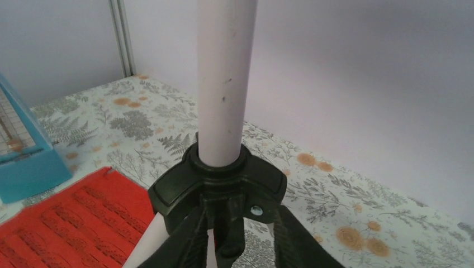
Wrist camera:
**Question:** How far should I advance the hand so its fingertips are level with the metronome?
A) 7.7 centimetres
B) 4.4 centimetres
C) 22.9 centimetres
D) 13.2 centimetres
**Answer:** C

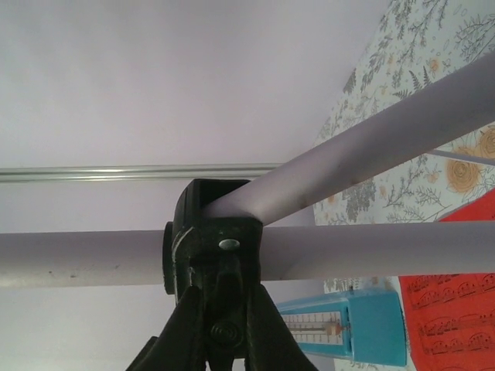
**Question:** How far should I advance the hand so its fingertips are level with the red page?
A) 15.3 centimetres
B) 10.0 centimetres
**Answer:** A

